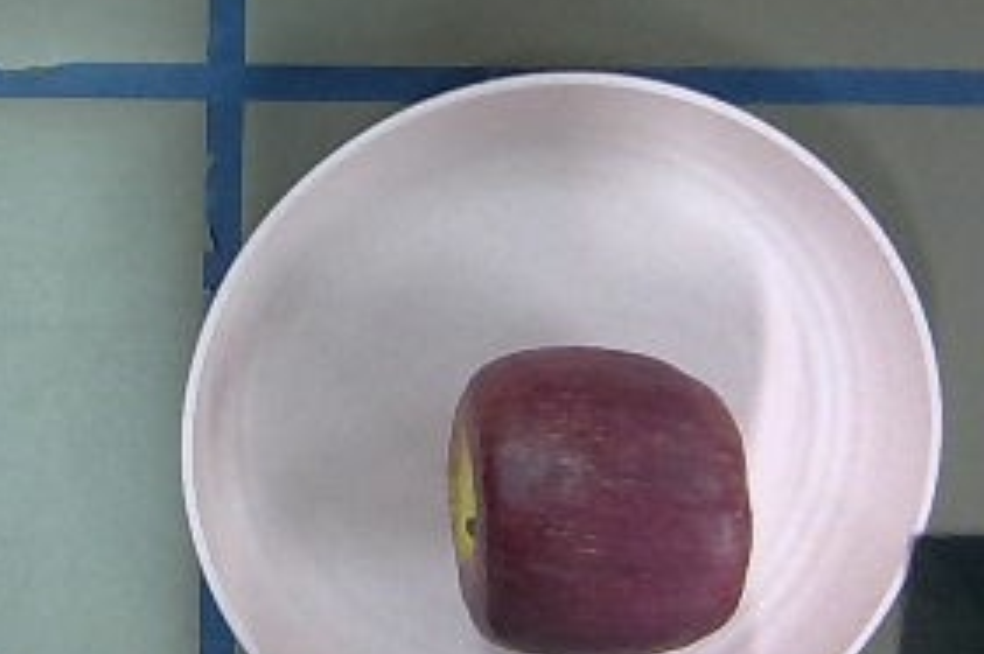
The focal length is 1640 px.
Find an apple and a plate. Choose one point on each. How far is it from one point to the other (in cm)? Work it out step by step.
Apple: pixel (597, 477), depth ~ 37.3 cm
Plate: pixel (544, 211), depth ~ 43.9 cm
Offset in the image plane ~ 6.0 cm
Depth offset = 43.9 - 37.3 = 6.6 cm
Total distance = sqrt(offset in the image plane**2 + depth offset**2) = sqrt(6.0**2 + 6.6**2) = 8.9 cm
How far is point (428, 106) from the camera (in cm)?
40.9
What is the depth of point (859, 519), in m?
0.442
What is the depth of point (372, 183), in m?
0.424
